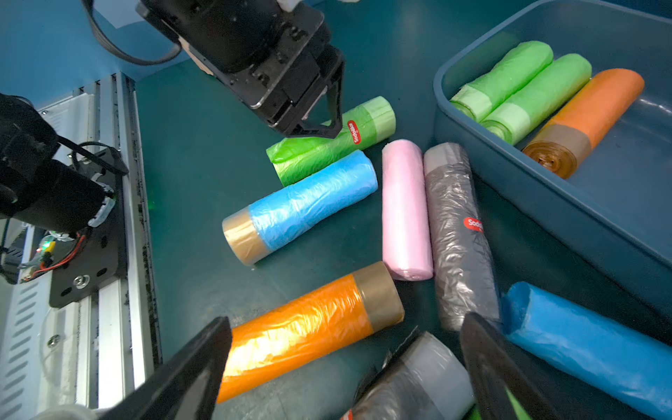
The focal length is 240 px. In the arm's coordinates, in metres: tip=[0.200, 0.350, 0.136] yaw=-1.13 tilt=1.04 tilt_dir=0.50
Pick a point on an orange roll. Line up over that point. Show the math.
Orange roll: pixel (351, 308)
Going straight down, the gripper lands at: (355, 352)
Offset right in the image ≈ -0.002 m
Offset up in the image ≈ 0.024 m
Image right, in the arm's axes = (cos(yaw), sin(yaw)) = (cos(-1.13), sin(-1.13)) = (0.427, -0.904)
Image up, in the arm's axes = (-sin(yaw), cos(yaw)) = (0.904, 0.427)
Move = offset right × image right + offset up × image up = -0.002 × (0.427, -0.904) + 0.024 × (0.904, 0.427) = (0.021, 0.012) m
Target = tip + move = (0.200, 0.350) + (0.021, 0.012) = (0.221, 0.362) m
Distance to move = √(0.021² + 0.012²) = 0.024 m
Already lined up (within 0.02 m)? 0.024 ≥ 0.02, so no
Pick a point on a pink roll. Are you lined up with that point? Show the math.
Pink roll: pixel (407, 248)
Going straight down, the gripper lands at: (355, 352)
Offset right in the image ≈ 0.047 m
Offset up in the image ≈ 0.069 m
Image right, in the arm's axes = (cos(yaw), sin(yaw)) = (cos(-1.13), sin(-1.13)) = (0.427, -0.904)
Image up, in the arm's axes = (-sin(yaw), cos(yaw)) = (0.904, 0.427)
Move = offset right × image right + offset up × image up = 0.047 × (0.427, -0.904) + 0.069 × (0.904, 0.427) = (0.082, -0.013) m
Target = tip + move = (0.200, 0.350) + (0.082, -0.013) = (0.282, 0.337) m
Distance to move = √(0.082² + (-0.013)²) = 0.083 m
Lined up (within 0.02 m)? 0.083 ≥ 0.02, so no
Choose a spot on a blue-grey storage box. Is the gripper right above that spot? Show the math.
Blue-grey storage box: pixel (605, 210)
Going straight down, the gripper lands at: (355, 352)
Offset right in the image ≈ 0.175 m
Offset up in the image ≈ 0.074 m
Image right, in the arm's axes = (cos(yaw), sin(yaw)) = (cos(-1.13), sin(-1.13)) = (0.427, -0.904)
Image up, in the arm's axes = (-sin(yaw), cos(yaw)) = (0.904, 0.427)
Move = offset right × image right + offset up × image up = 0.175 × (0.427, -0.904) + 0.074 × (0.904, 0.427) = (0.142, -0.127) m
Target = tip + move = (0.200, 0.350) + (0.142, -0.127) = (0.342, 0.223) m
Distance to move = √(0.142² + (-0.127)²) = 0.191 m
Lined up (within 0.02 m)? 0.191 ≥ 0.02, so no
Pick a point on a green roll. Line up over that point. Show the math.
Green roll: pixel (299, 156)
Going straight down, the gripper lands at: (355, 352)
Offset right in the image ≈ -0.052 m
Offset up in the image ≈ 0.168 m
Image right, in the arm's axes = (cos(yaw), sin(yaw)) = (cos(-1.13), sin(-1.13)) = (0.427, -0.904)
Image up, in the arm's axes = (-sin(yaw), cos(yaw)) = (0.904, 0.427)
Move = offset right × image right + offset up × image up = -0.052 × (0.427, -0.904) + 0.168 × (0.904, 0.427) = (0.130, 0.119) m
Target = tip + move = (0.200, 0.350) + (0.130, 0.119) = (0.330, 0.469) m
Distance to move = √(0.130² + 0.119²) = 0.176 m
Already lined up (within 0.02 m)? 0.176 ≥ 0.02, so no
